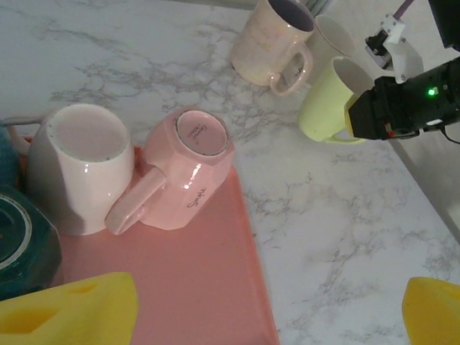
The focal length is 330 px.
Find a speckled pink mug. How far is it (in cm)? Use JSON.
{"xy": [267, 36], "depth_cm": 45.1}
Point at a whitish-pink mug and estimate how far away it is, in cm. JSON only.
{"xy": [84, 162], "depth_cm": 21.9}
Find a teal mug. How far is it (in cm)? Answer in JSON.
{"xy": [21, 242], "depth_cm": 17.1}
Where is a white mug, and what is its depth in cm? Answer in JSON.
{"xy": [336, 36], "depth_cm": 52.5}
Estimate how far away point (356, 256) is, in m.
0.466
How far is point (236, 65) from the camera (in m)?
0.510
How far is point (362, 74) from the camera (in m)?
0.458
